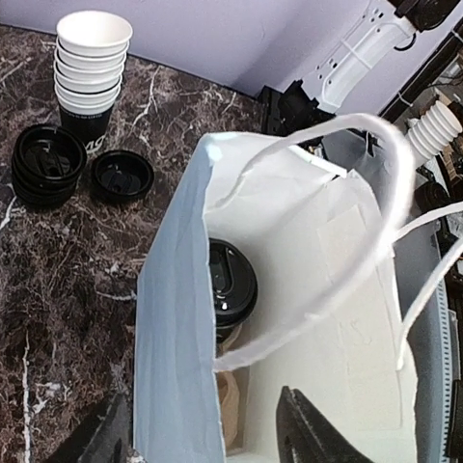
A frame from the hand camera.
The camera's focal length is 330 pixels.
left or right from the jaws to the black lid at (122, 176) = left
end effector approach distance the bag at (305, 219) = 0.19m
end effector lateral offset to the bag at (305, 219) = right by 0.09m
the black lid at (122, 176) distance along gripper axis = 0.39m
